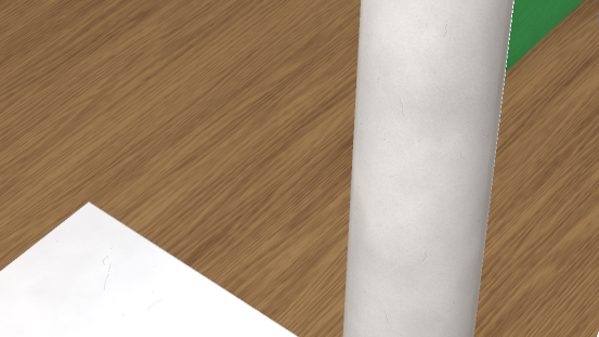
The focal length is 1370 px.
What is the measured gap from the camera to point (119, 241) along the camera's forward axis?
0.971 metres

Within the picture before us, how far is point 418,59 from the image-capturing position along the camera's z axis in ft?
1.755

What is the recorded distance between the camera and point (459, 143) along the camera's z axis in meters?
0.556

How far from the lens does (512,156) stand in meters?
2.056

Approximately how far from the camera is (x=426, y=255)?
1.911 feet

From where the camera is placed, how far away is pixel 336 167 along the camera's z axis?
6.683 ft

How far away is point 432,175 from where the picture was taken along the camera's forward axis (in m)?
0.561

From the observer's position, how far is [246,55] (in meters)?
2.220

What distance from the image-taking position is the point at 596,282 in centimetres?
188.2
